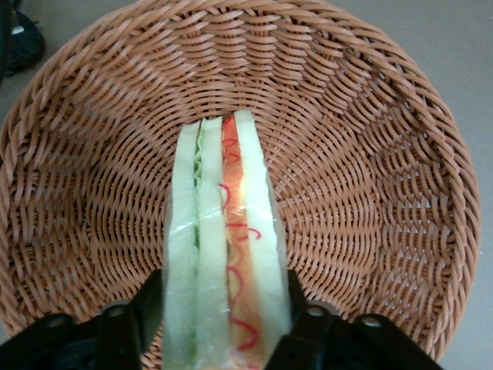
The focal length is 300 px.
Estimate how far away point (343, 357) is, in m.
0.102
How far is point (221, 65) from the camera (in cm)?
19.9
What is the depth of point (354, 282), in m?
0.219
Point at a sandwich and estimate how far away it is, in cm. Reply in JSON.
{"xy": [223, 254], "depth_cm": 13.2}
